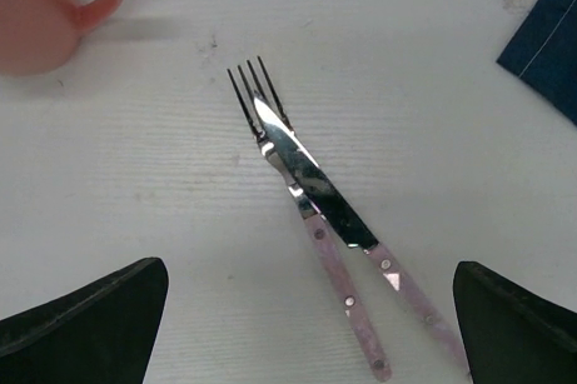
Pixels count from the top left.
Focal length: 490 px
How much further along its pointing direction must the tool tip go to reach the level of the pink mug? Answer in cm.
~11.9 cm
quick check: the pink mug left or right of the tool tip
left
